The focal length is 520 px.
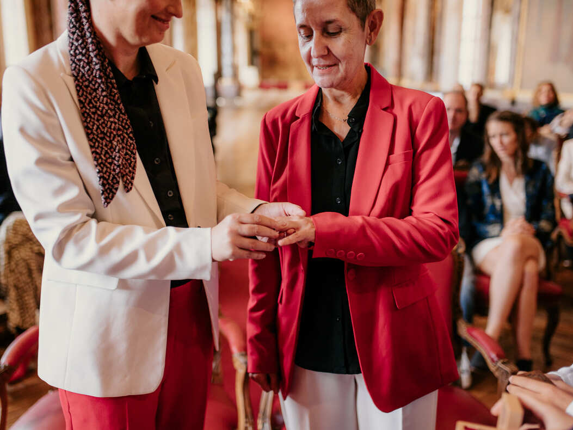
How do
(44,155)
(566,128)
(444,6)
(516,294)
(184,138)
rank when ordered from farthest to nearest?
(444,6) → (566,128) → (516,294) → (184,138) → (44,155)

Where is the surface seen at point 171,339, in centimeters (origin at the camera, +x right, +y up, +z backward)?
(-29, -31, -129)

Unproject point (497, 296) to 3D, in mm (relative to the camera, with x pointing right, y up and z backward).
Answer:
(1267, -488, -3148)

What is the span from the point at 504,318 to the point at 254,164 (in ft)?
23.4

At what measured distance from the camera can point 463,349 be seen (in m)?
2.88

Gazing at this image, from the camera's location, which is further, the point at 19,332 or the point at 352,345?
the point at 19,332

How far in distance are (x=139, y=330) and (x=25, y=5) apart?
9.77 meters

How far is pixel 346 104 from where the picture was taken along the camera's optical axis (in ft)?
4.61

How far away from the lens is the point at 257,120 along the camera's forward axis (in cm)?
1705

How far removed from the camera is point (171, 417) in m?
1.36

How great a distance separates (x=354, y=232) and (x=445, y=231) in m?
0.23

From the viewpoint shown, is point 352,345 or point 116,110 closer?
point 116,110

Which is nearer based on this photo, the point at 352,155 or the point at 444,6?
the point at 352,155

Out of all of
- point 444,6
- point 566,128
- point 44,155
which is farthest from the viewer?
point 444,6

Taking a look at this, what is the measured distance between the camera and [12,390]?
10.2 feet

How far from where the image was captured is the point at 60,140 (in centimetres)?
107

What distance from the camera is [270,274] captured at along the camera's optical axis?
1465 millimetres

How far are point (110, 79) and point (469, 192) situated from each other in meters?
2.86

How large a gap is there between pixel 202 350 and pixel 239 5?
27679 millimetres

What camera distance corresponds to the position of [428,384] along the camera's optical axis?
139 cm

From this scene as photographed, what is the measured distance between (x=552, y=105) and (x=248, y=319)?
7173mm

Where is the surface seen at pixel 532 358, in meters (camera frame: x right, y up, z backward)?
(1.60, -0.94, -3.42)

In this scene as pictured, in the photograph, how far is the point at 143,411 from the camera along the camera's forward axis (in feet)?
4.11
